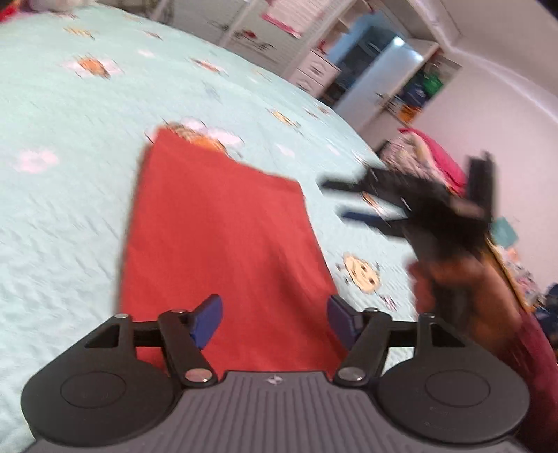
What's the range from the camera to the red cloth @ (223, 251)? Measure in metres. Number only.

0.251

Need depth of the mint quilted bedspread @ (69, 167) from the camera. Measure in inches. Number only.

8.0

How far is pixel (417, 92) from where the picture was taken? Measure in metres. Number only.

2.335

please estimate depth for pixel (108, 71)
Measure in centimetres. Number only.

36.1

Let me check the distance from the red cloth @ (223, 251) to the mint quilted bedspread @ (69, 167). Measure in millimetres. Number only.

193

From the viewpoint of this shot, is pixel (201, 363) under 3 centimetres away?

no

